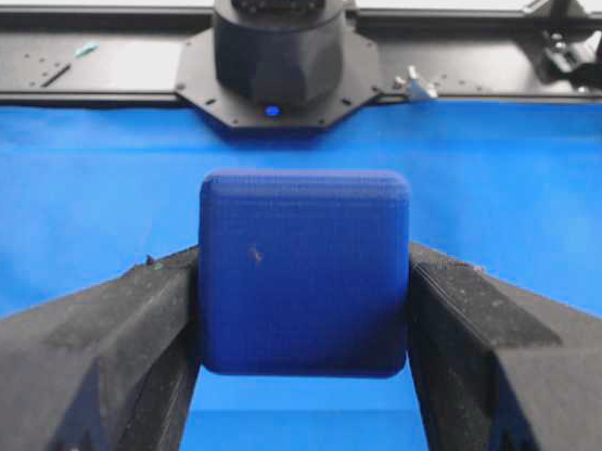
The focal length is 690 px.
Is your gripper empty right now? No, there is a blue block held between the fingers.
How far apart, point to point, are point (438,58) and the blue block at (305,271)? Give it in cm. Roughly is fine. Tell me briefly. 64 cm
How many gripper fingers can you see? Two gripper fingers.
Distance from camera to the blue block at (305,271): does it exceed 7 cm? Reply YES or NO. YES.
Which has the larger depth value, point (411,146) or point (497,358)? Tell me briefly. Looks like point (411,146).
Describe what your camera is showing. Two dark gripper fingers reach in from the bottom corners and hold a dark blue block with rounded corners. Behind it is a bright blue surface, and at the top a dark round base on a grey plate is mounted along a black metal rail. A few small objects lie on or near the rail.
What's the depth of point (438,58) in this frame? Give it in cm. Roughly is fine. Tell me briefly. Looks like 73 cm.
